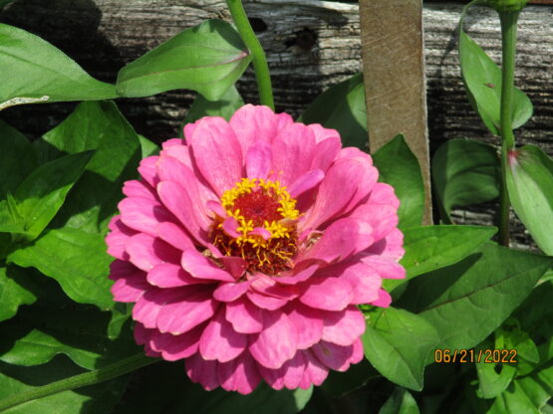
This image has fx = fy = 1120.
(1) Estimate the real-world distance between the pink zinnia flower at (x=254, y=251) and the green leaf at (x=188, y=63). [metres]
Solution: About 0.077 metres
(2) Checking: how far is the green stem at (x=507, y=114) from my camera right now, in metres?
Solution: About 0.393 metres
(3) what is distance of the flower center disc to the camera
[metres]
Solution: About 0.347 metres
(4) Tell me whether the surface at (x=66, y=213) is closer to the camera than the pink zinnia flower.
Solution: Nope
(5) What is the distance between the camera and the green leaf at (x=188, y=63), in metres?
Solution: About 0.385 metres
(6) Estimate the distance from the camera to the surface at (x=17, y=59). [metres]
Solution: About 0.377 metres
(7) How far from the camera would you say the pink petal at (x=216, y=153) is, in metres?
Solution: About 0.351 metres
